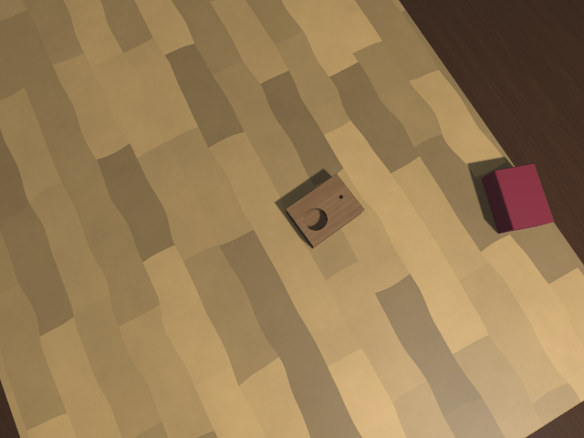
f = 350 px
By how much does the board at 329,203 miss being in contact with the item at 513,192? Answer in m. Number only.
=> 0.139
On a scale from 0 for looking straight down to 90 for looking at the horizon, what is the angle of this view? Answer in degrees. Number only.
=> 12
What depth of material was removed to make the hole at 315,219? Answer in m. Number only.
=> 0.011
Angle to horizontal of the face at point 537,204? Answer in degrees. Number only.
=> 0
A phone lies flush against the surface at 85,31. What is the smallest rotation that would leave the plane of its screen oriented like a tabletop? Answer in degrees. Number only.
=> 0
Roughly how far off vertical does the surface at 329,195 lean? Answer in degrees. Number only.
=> 90
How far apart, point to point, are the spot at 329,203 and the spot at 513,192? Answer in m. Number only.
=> 0.187
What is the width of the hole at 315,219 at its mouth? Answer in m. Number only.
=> 0.024
